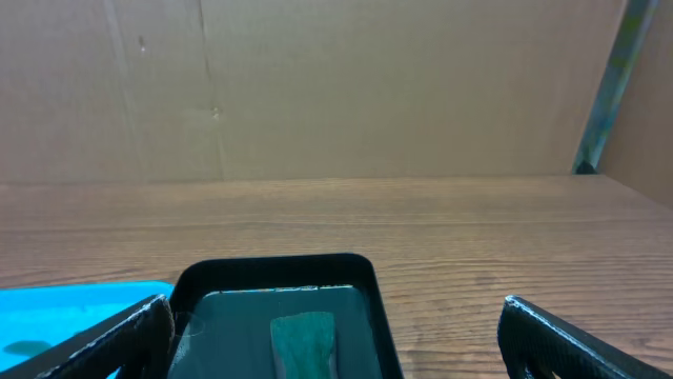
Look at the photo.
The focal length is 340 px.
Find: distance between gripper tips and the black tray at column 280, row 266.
270 millimetres
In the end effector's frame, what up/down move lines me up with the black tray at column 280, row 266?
down 151 millimetres
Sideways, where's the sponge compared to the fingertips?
left 23 millimetres
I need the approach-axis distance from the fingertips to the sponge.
122 millimetres
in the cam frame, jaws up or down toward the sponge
down
